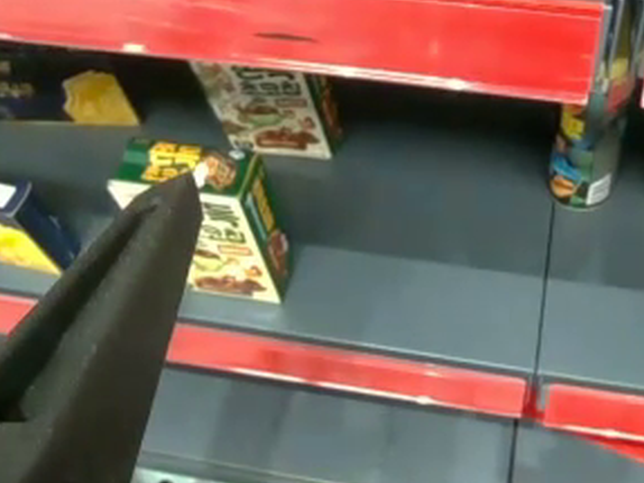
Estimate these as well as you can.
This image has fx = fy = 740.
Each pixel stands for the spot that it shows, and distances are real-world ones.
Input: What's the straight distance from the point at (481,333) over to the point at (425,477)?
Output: About 436 mm.
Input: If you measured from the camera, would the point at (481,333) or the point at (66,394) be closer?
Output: The point at (66,394).
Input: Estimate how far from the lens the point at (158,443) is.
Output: About 1099 mm.
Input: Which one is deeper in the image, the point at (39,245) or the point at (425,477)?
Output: The point at (425,477).
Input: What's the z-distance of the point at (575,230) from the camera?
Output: About 687 mm.
